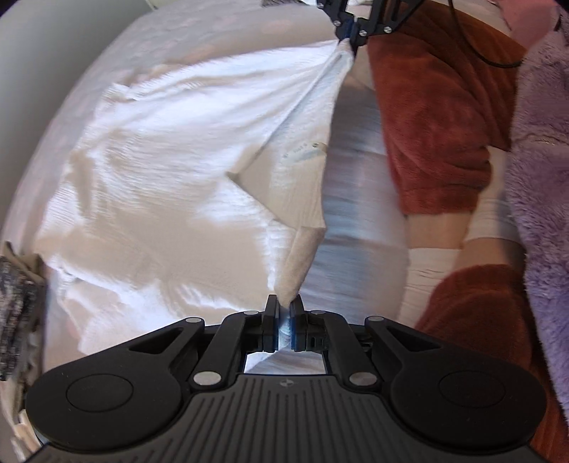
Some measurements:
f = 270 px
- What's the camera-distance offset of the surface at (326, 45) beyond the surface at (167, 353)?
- Approx. 28 centimeters.
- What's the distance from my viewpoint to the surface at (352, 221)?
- Approx. 28 centimeters.
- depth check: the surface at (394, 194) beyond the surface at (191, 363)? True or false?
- True.
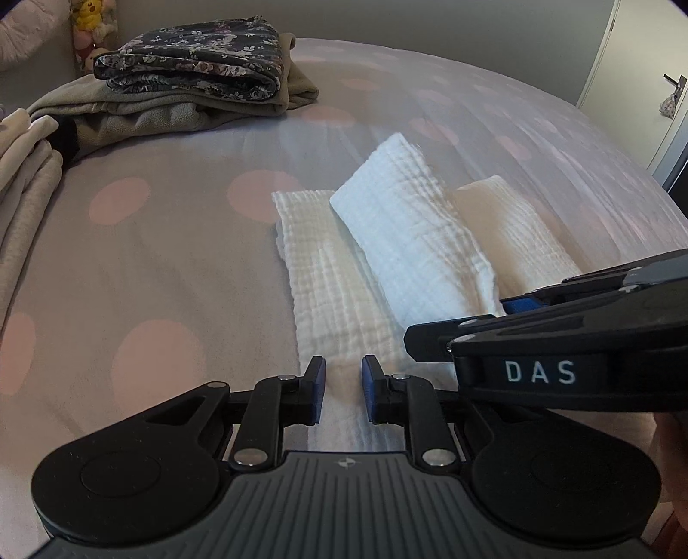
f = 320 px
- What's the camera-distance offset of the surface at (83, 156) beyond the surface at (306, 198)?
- Approx. 6 centimeters.
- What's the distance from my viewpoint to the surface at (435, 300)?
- Approx. 14 centimeters.
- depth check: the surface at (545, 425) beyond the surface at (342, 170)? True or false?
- False.
